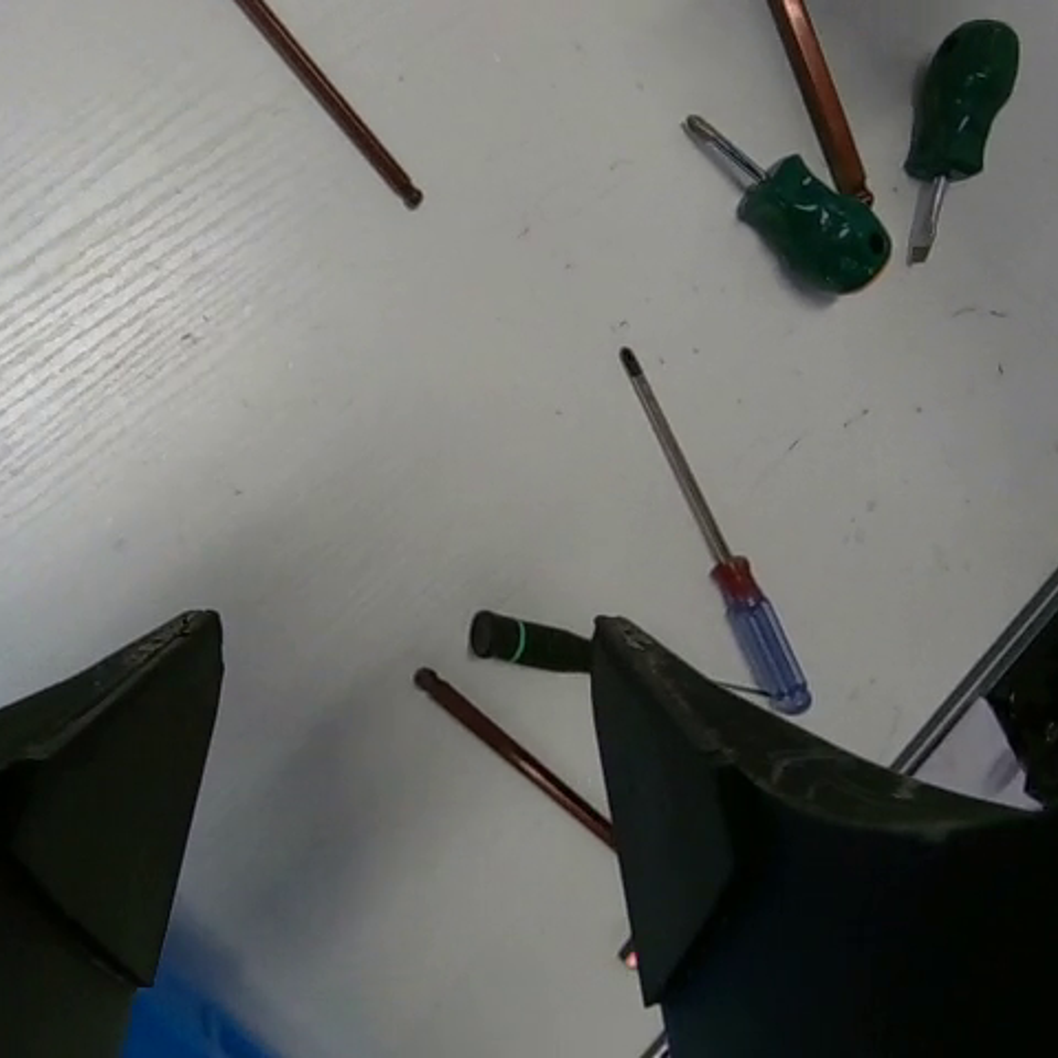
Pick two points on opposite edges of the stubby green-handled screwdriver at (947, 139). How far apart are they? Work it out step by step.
Real span ≈ 3.0 cm
Endpoints: (916, 127), (984, 154)
Span in the image = √((984 - 916)² + (154 - 127)²) = 73 px
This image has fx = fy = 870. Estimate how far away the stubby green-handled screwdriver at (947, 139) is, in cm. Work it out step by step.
Distance = focal length × real span / span in the image = 870 × 3.0 / 73 = 35.8 cm
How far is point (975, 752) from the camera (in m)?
0.421
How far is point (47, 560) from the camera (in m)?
0.274
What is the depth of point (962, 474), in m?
0.407
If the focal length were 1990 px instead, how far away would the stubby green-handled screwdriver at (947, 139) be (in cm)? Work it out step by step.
Distance = focal length × real span / span in the image = 1990 × 3.0 / 73 = 81.8 cm
